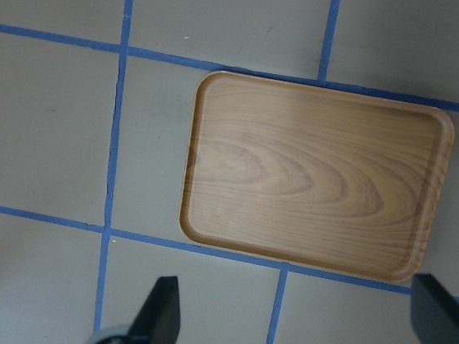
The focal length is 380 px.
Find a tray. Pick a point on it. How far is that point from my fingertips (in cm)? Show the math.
Where the fingertips would meet: pixel (292, 284), depth: about 16.0 cm
Tray: pixel (308, 175), depth: about 47.0 cm
Forward = object depth - fingertip depth = 47.0 - 16.0 = 31.0 cm
Right of the fingertips: about 4.3 cm
Down from the fingertips: about -2.2 cm
Straight-line distance = sqrt(forward^2 + right^2 + down^2) = sqrt(31.0^2 + 4.3^2 + (-2.2)^2) = 31.4 cm
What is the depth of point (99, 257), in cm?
51.7
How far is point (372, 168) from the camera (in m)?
0.46
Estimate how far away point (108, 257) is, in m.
0.52
